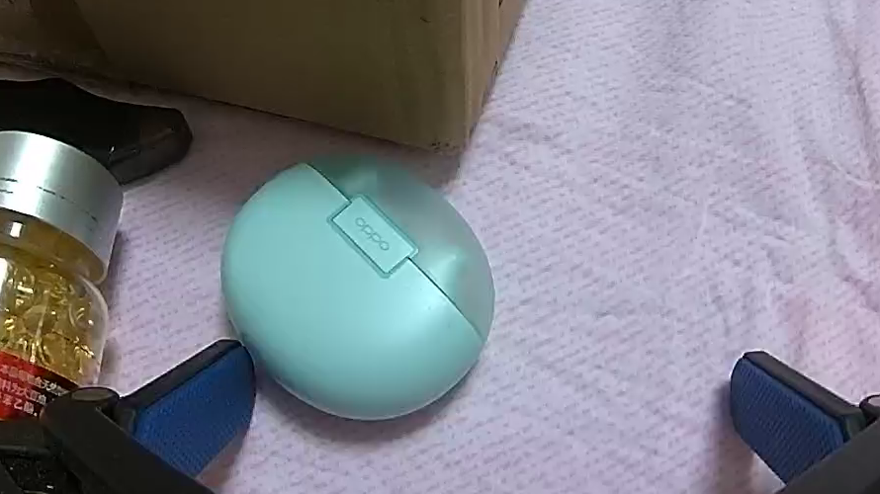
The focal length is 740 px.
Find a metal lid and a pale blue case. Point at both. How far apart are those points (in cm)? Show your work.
Metal lid: at (22, 172), depth ≈ 12.8 cm
Pale blue case: at (357, 284), depth ≈ 13.6 cm
Offset across the image ≈ 7.4 cm
Depth offset = 13.6 - 12.8 = 0.8 cm
Distance = √(offset across the image² + depth offset²) = √(7.4² + 0.8²) = 7.4 cm
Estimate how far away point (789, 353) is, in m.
0.151
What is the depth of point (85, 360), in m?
0.129
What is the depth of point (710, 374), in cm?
14.9
